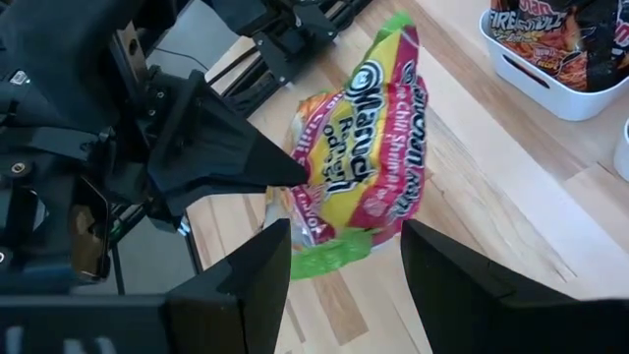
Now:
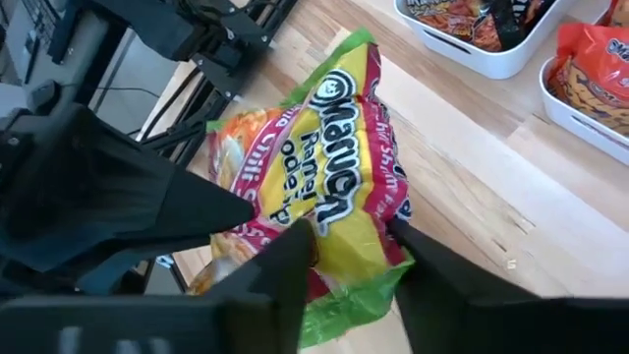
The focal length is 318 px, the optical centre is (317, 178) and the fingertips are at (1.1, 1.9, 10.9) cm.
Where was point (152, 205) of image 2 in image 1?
[240, 157]
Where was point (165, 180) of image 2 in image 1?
[250, 140]
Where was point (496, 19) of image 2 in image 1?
[590, 58]
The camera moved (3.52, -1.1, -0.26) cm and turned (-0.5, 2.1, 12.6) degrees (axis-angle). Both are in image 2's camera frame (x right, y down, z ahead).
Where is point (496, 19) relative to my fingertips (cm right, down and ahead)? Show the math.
Match in image 1: (590, 58)
Lens distortion: small
With the camera's turn undone = (590, 58) rotated by (0.5, -2.1, -12.6) degrees = (540, 4)
Parallax in x = 540 − 496 = 44 px
Pixels from centre = 540 − 317 = 223 px
Depth = (focal length × move right − pixels from centre × move ahead) / parallax = (318 × 3.52 − 223 × (-0.26)) / 44 = (1119.36 − (-57.98)) / 44 = 1177.34 / 44 = 26.8 cm
Right of the camera ≈ 15.3 cm
Down from the camera ≈ -13.6 cm
From the fingertips = (right, down, depth) − fingertips = (15.3, -13.6, 26.8) − (1.1, 1.9, 10.9) = (14.2, -15.5, 15.9) cm
Between the fingers? no
